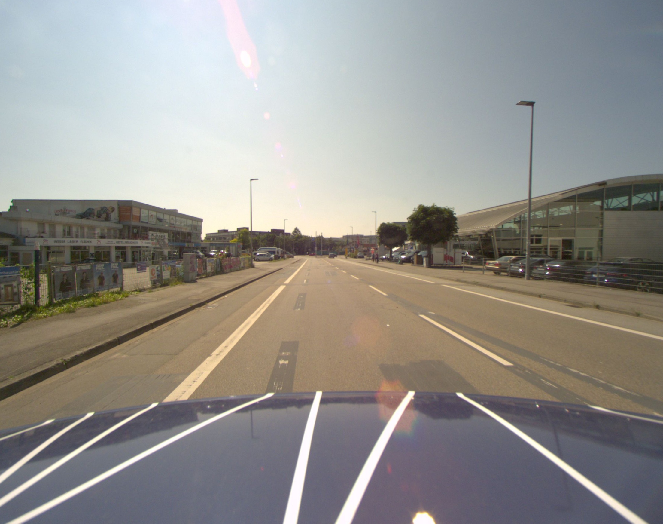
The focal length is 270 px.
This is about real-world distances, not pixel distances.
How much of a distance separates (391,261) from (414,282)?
25715 mm

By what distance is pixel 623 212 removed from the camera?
3160cm

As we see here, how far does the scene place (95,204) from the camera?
4449 cm

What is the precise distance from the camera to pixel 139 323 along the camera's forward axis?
6174mm

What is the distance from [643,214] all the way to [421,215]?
25.5 m

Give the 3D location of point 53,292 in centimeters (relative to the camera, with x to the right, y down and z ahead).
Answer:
(-703, 76, 662)

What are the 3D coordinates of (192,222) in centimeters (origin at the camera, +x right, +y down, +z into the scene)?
(-3572, -1003, 6814)

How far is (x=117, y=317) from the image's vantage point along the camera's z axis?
6.66 m

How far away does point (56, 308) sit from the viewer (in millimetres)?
6672

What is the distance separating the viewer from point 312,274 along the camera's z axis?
74.6 feet

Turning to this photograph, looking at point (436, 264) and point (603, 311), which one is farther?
point (436, 264)

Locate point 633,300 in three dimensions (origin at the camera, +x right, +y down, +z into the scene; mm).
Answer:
(9979, 1263, 9562)

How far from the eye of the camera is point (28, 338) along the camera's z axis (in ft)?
15.8

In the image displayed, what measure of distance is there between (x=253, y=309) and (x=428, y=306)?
17.7 feet

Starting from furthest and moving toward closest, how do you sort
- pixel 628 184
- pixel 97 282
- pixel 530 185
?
1. pixel 628 184
2. pixel 530 185
3. pixel 97 282

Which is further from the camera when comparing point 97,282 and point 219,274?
point 219,274

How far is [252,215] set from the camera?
2783cm

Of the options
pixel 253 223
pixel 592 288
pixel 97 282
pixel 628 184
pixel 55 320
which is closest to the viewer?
pixel 55 320

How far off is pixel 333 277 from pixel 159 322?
12333 mm

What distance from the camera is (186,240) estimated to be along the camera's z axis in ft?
226

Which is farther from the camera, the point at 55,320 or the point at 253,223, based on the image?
the point at 253,223

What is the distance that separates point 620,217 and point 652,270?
30.6 metres

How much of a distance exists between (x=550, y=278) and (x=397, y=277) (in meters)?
7.95
